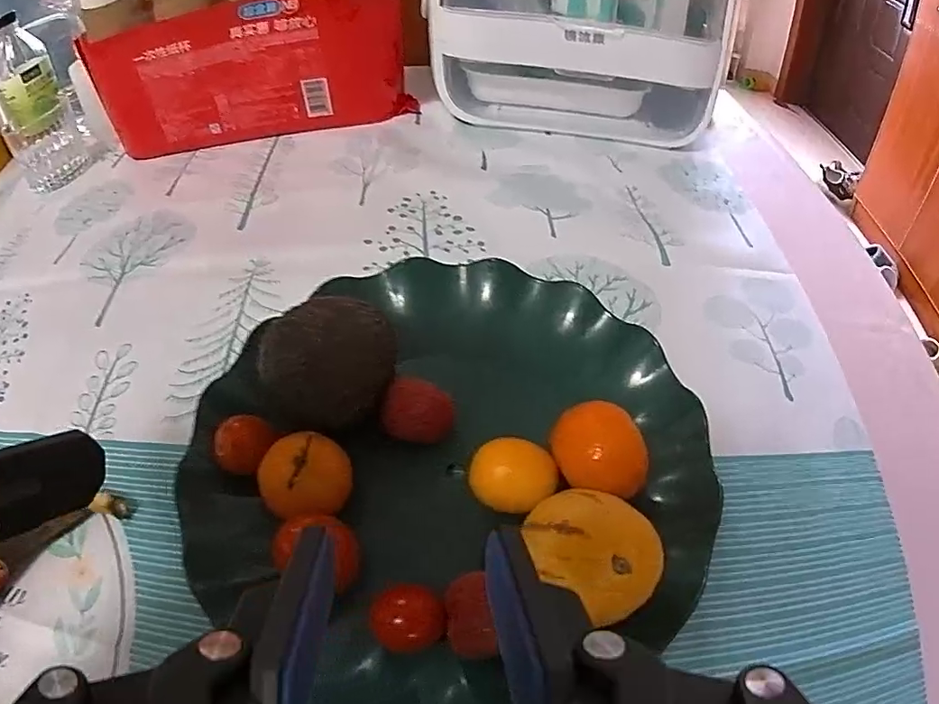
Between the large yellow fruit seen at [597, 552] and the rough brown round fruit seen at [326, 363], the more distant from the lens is the rough brown round fruit.
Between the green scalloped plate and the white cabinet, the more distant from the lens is the white cabinet.
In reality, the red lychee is 0.031 meters wide.
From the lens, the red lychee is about 0.235 meters away.
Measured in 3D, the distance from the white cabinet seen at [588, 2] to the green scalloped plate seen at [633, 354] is 0.297 meters.
